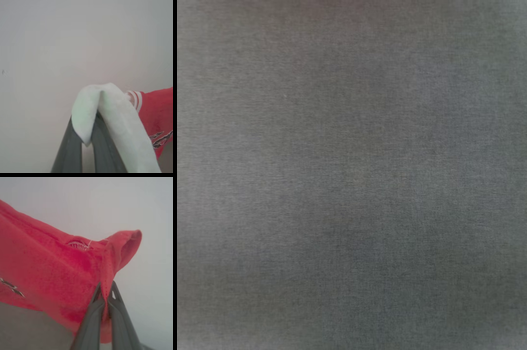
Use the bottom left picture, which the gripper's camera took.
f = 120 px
Compute the depth of the surface at (x=167, y=300) in camera coordinates. Tell me briefly. Answer: Somewhere near 0.323 m.
How far away does the surface at (x=172, y=301) sit from the point where this was shot? Answer in a sentence. Answer: Its depth is about 0.320 m.
Range to the surface at (x=165, y=325)? Answer in a sentence. Answer: I'd estimate 0.325 m.
What's the depth to the surface at (x=163, y=307)? Tell me briefly. Answer: Approximately 0.324 m.
What is the distance between the camera and the surface at (x=146, y=313)? Tell me briefly. Answer: Somewhere near 0.340 m.
From the camera, how far is the surface at (x=166, y=313)? Answer in a sentence. Answer: The depth is 0.321 m.
What is the depth value of the surface at (x=147, y=332)? Tell me briefly. Answer: Close to 0.352 m.
